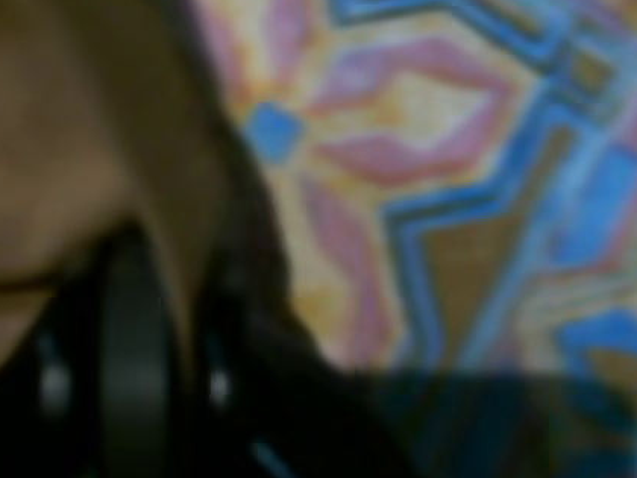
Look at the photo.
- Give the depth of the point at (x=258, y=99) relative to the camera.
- 13.5 centimeters.
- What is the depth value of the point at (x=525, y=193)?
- 14.1 centimeters.
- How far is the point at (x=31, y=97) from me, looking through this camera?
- 11.4 centimeters.
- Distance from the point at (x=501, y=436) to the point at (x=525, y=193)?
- 3.8 centimeters.
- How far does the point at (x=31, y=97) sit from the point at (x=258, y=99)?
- 3.6 centimeters.
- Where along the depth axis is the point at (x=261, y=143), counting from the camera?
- 13.3 centimeters.
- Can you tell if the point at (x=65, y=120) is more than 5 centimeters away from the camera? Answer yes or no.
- Yes.
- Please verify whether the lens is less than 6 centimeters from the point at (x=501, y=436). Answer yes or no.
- No.
